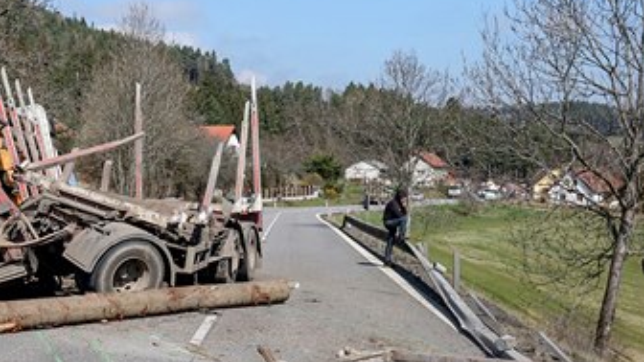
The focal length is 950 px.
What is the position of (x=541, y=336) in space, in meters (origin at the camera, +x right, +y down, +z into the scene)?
(2.69, 1.91, 11.86)

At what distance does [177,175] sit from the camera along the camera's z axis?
48.2 m

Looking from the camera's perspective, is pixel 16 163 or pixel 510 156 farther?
pixel 510 156

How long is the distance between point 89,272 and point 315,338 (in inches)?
115

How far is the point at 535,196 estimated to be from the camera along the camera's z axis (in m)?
19.0

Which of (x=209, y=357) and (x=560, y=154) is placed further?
(x=560, y=154)

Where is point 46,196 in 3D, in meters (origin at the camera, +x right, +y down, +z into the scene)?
(-3.41, 0.19, 11.63)

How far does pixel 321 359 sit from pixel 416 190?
29.6m

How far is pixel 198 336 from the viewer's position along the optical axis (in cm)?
1050

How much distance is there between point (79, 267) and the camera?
1143cm

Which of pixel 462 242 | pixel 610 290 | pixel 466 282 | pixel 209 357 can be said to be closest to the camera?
pixel 209 357

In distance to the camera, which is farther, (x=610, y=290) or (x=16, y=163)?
(x=610, y=290)

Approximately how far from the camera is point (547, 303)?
86.4ft

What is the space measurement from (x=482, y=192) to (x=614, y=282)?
3455 mm

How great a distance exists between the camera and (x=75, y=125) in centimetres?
3911

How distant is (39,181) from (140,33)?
30.4 m

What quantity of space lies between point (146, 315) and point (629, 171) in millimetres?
9485

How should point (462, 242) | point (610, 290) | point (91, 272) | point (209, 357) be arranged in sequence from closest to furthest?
point (209, 357) < point (91, 272) < point (610, 290) < point (462, 242)

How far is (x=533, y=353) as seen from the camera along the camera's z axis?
1114 centimetres

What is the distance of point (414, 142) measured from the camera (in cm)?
4258

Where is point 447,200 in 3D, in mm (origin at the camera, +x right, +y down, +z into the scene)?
(3119, 486, 24032)

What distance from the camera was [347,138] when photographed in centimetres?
5359

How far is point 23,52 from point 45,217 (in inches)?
450
